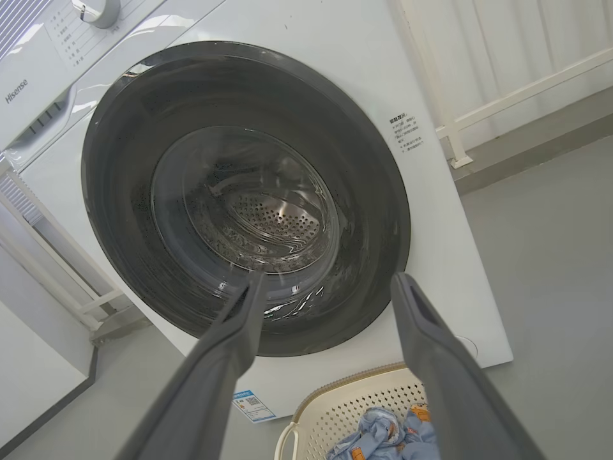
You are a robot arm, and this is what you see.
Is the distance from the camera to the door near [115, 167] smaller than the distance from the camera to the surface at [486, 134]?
yes
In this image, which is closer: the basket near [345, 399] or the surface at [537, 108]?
basket near [345, 399]
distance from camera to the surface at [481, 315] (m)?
0.483
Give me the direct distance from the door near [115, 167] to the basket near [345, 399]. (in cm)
51.3
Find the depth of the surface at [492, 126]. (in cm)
120.8
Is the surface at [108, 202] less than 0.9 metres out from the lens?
yes
